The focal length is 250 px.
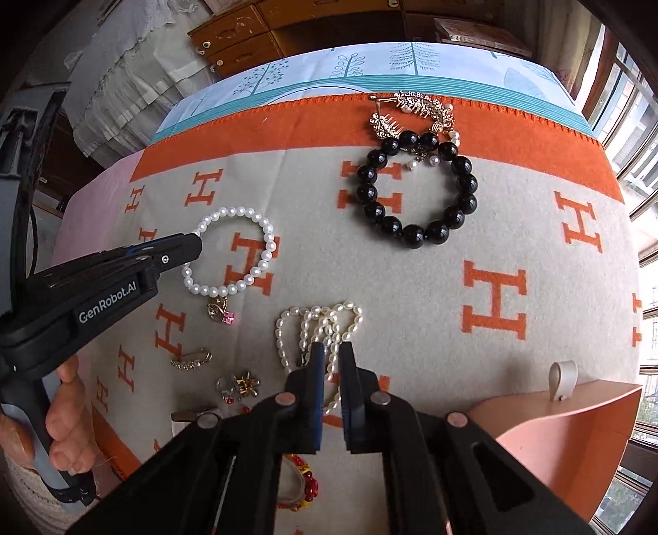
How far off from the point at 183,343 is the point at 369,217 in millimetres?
183

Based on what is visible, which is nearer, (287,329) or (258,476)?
(258,476)

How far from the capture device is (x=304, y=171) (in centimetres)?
18.9

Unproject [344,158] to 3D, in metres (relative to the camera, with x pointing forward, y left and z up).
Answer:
(0.182, -0.012, 0.099)

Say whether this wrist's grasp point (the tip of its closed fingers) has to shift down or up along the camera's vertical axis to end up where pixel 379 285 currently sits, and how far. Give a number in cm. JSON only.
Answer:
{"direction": "up", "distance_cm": 3.5}

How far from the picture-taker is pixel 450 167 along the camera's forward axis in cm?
15.5

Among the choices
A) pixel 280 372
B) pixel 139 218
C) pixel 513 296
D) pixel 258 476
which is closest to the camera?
pixel 258 476

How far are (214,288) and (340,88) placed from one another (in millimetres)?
235

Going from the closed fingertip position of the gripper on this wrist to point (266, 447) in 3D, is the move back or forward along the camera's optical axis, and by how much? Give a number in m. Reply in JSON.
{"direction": "back", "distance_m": 0.076}

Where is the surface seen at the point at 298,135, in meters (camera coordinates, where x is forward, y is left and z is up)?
(0.202, 0.029, 0.136)

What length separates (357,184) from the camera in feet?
0.567

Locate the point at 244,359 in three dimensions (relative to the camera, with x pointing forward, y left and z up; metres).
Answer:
(0.168, 0.061, -0.054)

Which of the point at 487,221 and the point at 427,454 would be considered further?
the point at 487,221

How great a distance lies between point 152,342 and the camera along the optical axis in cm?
20.2

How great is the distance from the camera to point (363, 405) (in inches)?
2.85

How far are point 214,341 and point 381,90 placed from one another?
0.276m

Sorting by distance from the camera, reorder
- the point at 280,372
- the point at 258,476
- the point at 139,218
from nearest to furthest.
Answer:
the point at 258,476
the point at 280,372
the point at 139,218

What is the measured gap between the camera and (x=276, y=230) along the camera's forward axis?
183 mm

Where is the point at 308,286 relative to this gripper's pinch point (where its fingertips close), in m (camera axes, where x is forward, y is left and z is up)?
(0.037, 0.015, 0.034)

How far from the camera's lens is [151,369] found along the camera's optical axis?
196mm

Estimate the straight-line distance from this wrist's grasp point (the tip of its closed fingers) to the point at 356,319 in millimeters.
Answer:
30

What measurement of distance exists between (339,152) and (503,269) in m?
0.150

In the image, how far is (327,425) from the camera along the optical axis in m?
0.142

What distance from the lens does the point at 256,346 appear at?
167 millimetres

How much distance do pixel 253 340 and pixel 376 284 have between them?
93 mm

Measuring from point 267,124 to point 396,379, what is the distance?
0.849 ft
